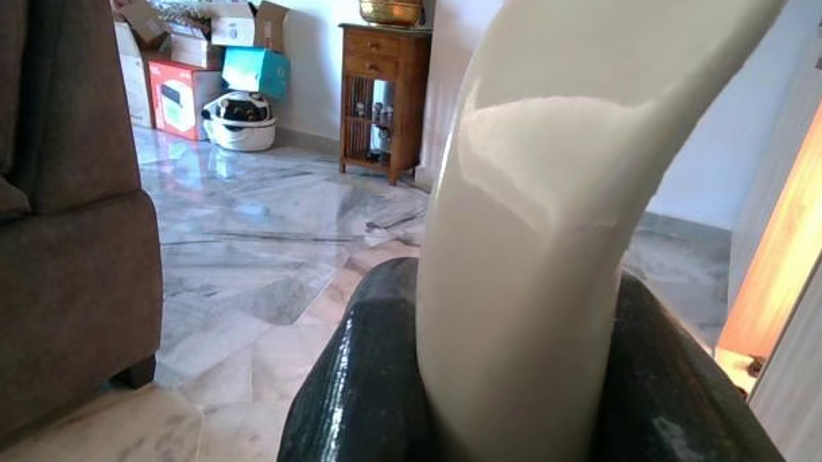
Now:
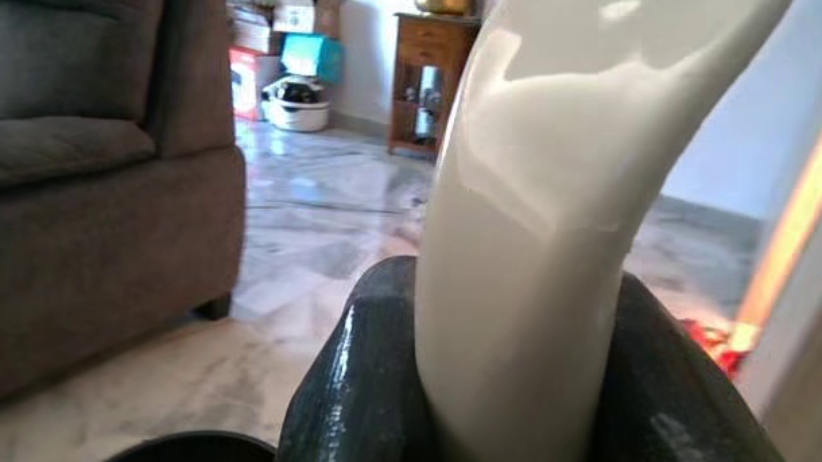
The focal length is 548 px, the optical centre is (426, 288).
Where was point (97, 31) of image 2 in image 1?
out of view
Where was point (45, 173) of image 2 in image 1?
out of view
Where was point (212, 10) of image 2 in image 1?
[95, 31]
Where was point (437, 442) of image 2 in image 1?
on the gripper
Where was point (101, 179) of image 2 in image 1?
out of view
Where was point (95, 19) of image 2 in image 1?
out of view
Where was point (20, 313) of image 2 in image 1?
out of view
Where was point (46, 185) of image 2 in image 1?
out of view
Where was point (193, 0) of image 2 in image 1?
[66, 21]
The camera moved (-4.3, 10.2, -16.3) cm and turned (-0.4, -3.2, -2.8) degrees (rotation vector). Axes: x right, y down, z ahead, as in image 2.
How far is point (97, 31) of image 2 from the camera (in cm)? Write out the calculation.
Same point in image 1: out of view, so can't triangulate
Depth: about 93.3 cm
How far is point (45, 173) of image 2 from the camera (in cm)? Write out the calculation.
Same point in image 1: out of view, so can't triangulate
Depth: about 89.5 cm
